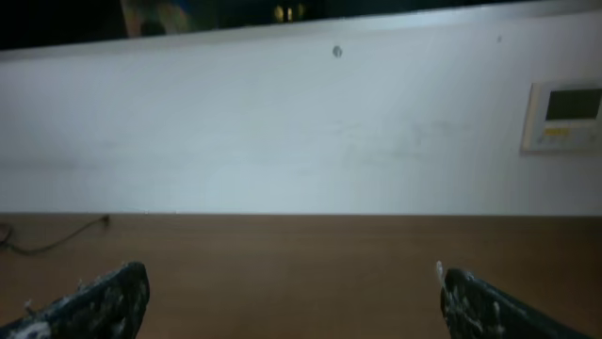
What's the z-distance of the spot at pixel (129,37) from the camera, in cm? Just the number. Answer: 62.5
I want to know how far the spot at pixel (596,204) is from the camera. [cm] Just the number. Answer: 59.7
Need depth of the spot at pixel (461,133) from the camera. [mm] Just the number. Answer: 588
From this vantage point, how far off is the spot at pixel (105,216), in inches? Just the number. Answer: 28.9
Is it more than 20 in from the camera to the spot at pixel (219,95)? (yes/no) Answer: Yes
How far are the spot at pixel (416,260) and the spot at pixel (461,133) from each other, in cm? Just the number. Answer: 26.3
